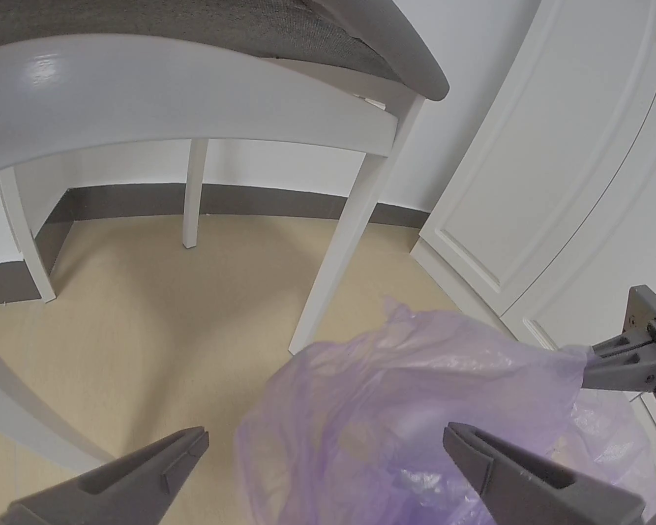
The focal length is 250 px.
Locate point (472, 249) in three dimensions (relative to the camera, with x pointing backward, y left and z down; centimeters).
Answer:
(-72.4, -44.0, -4.9)

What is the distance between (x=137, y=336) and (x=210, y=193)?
448mm

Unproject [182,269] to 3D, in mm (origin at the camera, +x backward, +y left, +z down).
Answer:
(-501, 311, 7)

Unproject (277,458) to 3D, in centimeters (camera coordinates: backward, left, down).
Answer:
(-25.2, 6.2, 23.9)

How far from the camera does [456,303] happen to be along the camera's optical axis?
0.779 meters

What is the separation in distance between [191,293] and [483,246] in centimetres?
77.1

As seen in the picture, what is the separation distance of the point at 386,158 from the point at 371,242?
2.199 feet

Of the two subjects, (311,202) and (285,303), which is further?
(311,202)

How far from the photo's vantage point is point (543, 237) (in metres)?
0.548

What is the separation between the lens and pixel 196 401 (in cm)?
30.4

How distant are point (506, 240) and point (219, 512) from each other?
0.850 meters

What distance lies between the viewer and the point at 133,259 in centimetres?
47.0

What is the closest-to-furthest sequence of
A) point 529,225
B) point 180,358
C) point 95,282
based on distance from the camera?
1. point 180,358
2. point 95,282
3. point 529,225

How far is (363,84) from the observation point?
225mm

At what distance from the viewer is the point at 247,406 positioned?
0.326 metres

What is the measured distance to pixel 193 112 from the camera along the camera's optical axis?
0.086 m

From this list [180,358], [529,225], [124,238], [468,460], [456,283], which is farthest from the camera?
[456,283]

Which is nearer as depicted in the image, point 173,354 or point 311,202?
point 173,354

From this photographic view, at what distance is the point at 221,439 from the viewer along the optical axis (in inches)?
10.80

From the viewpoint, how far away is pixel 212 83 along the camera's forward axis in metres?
0.085

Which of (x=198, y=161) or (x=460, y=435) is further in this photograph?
(x=198, y=161)

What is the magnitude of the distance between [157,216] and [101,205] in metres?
0.155

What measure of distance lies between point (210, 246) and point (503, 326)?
0.827 m
